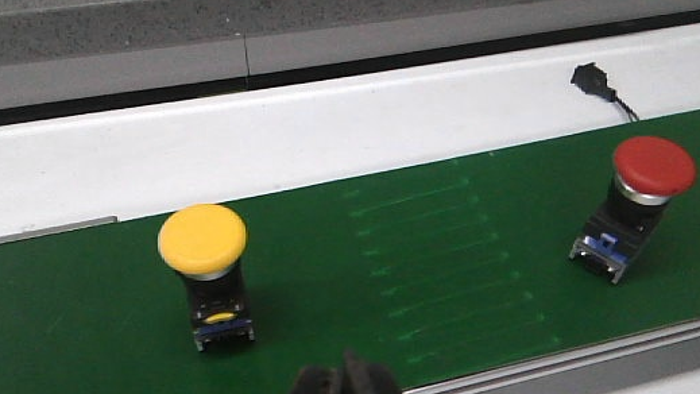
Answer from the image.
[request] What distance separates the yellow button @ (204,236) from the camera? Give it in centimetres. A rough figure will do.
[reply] I'd say 29 cm.
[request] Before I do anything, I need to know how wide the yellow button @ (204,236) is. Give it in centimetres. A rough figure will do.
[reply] I'd estimate 4 cm.
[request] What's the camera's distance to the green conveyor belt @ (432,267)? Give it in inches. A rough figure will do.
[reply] Depth: 15 in.
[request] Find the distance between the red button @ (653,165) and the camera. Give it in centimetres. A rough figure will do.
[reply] Maybe 32 cm.
